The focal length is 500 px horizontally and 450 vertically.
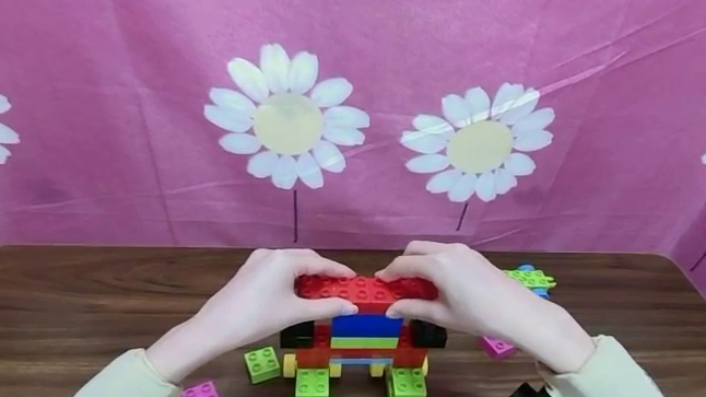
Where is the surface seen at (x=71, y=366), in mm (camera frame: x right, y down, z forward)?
(-307, 203, 546)

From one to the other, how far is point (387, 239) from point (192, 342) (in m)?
0.402

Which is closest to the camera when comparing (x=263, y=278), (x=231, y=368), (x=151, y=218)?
(x=263, y=278)

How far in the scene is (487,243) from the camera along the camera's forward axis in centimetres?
73.9

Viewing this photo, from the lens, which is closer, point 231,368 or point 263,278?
point 263,278

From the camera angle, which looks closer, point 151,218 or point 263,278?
point 263,278

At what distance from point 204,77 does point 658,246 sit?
0.703 metres

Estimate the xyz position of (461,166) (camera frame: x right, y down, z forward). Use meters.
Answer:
(0.135, -0.043, 0.625)

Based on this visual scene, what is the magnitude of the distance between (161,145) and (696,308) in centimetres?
74.8

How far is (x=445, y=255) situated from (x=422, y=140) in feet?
0.803

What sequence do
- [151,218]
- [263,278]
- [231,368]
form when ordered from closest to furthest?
[263,278]
[231,368]
[151,218]

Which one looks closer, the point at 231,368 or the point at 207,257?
the point at 231,368

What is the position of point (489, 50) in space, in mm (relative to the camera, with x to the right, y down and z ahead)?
(139, -166, 520)

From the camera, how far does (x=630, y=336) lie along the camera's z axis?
2.083 ft

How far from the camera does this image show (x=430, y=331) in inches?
18.73

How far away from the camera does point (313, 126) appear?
58.8 centimetres

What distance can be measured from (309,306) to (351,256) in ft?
1.166

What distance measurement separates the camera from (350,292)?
433 mm

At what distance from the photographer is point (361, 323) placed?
1.454 feet

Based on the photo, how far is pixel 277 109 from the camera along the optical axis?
0.566m

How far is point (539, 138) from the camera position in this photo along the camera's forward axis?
1.986 ft

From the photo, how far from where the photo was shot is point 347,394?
1.755 ft

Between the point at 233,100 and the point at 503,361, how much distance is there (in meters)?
0.448
